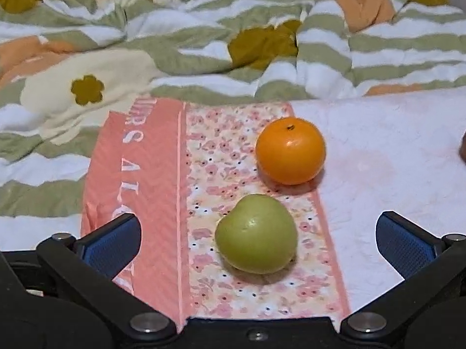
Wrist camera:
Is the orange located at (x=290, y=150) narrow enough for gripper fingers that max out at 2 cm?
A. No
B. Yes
A.
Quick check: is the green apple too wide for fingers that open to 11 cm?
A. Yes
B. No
B.
